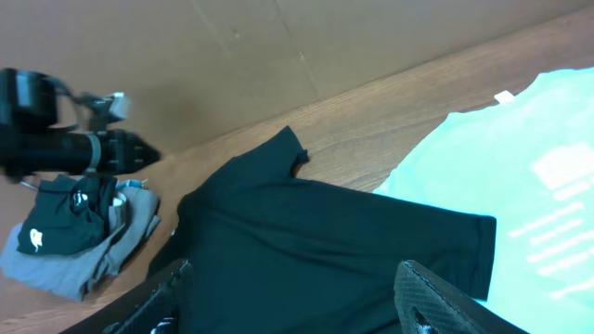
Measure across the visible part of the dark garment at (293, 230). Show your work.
Physical size ~ 63.0 cm
Edges: (176, 230), (495, 230)
Apparent size = 495 - 176 = 319 px
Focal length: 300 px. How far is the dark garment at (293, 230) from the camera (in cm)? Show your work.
Depth = focal length * physical size / apparent size = 300 * 63.0 / 319 = 59.2 cm
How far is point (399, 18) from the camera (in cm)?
61.9
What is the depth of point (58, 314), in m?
0.698
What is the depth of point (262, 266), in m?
0.576
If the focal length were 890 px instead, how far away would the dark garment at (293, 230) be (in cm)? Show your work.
Depth = focal length * physical size / apparent size = 890 * 63.0 / 319 = 175.8 cm
